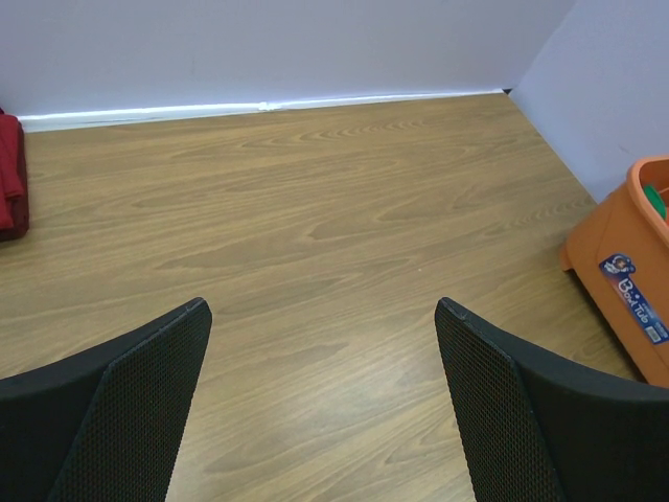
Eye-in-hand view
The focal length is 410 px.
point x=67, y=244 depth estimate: 0.451 m
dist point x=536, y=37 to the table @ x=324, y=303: 0.682 m
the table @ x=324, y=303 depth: 0.495 m
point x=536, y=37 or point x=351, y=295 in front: point x=351, y=295
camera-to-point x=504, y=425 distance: 0.089 m
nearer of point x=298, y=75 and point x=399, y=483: point x=399, y=483
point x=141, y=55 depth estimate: 0.524 m
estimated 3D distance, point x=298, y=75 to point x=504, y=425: 0.648 m
